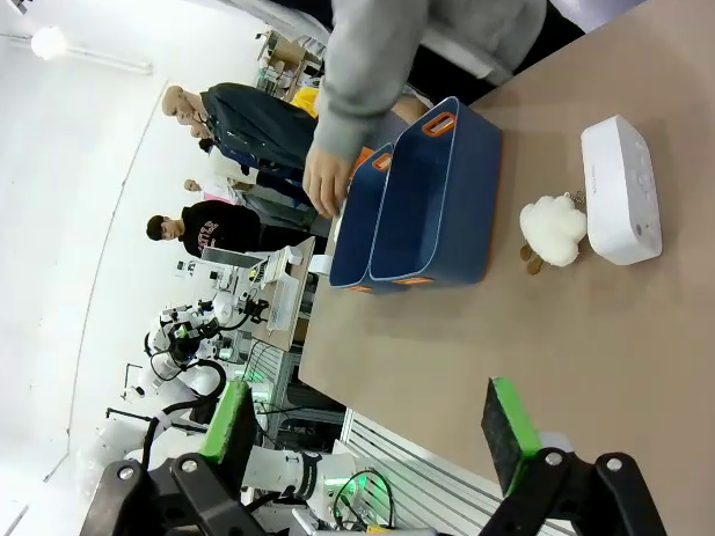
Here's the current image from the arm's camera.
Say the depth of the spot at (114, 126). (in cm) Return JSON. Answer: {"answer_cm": 399}
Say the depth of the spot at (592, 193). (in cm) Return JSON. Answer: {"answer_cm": 34}
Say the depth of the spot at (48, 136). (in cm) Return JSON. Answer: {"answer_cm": 360}
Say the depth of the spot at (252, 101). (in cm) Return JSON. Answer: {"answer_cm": 201}
